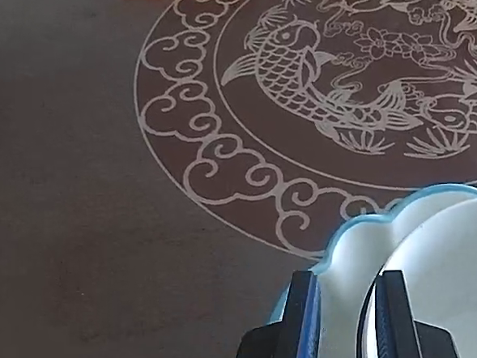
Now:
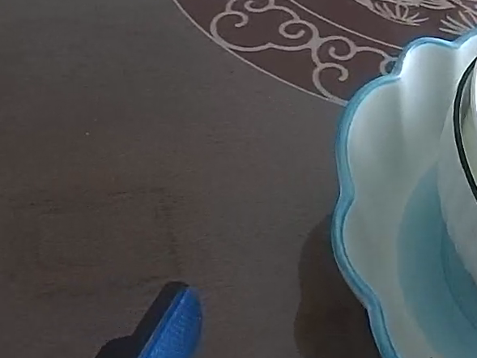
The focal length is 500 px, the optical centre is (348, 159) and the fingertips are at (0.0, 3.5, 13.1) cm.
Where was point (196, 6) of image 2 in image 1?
[170, 154]
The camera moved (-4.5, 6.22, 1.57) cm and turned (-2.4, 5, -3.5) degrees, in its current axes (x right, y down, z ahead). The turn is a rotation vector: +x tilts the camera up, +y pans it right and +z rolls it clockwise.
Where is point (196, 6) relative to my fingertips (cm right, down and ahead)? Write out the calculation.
Same point in image 1: (170, 154)
Lens distortion: too large to triangulate
Depth by eye ≈ 25.5 cm
Right of the camera ≈ -8.3 cm
Down from the camera ≈ -8.4 cm
Offset = (right, down, depth) - fingertips = (-8.3, -8.4, 25.5) - (0.0, 3.5, 13.1) = (-8.3, -11.9, 12.4) cm
If I closed now, would that point be between the fingertips? no
